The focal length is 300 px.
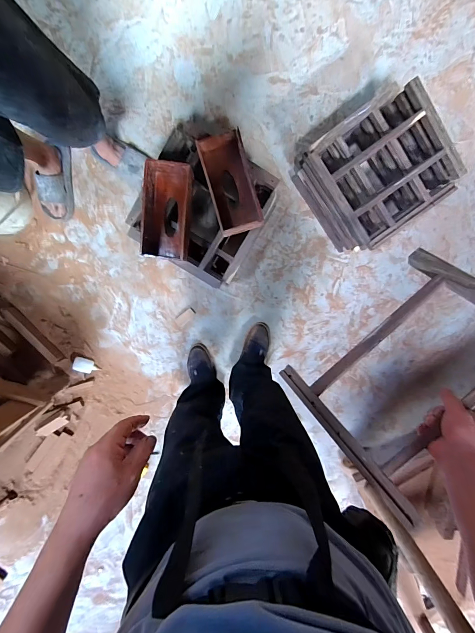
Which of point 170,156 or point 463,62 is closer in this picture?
point 170,156

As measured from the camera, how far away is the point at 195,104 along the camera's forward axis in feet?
3.52

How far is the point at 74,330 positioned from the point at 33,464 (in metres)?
0.61

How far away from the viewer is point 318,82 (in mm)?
1062

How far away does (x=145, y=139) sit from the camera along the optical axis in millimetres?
1091

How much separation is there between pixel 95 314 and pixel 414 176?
48.53 inches

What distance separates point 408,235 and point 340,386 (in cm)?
66.3

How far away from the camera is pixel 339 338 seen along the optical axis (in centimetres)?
121.9

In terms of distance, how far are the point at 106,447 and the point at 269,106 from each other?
3.905ft

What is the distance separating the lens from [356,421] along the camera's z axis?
1.26 meters

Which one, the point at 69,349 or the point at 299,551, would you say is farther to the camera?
the point at 69,349

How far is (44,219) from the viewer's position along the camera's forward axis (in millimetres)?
1114

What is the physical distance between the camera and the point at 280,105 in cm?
107.3

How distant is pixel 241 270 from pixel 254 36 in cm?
80.3

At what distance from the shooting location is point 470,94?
3.568ft

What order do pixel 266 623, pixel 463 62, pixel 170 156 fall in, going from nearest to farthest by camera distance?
1. pixel 266 623
2. pixel 170 156
3. pixel 463 62

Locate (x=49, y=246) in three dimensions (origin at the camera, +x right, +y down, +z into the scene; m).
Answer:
(-0.715, -0.265, 1.136)

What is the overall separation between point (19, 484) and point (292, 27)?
6.722ft

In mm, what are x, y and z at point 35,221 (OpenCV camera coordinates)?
(-759, -358, 1120)

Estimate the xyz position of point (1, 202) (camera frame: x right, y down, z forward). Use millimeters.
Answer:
(-757, -365, 958)

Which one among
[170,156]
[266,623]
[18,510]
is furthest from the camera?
[18,510]

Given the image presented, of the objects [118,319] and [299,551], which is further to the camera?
[118,319]

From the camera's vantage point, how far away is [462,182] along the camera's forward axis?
112.9 centimetres
